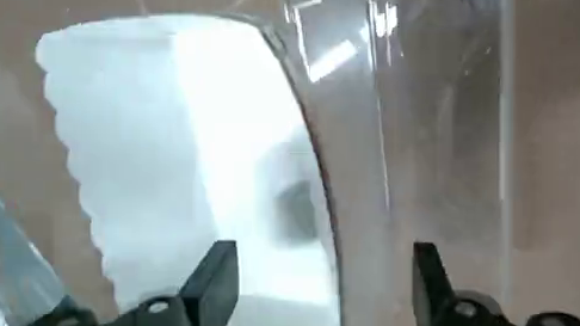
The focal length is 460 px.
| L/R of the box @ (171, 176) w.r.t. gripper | left |
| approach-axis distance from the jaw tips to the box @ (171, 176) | 2.2 in |
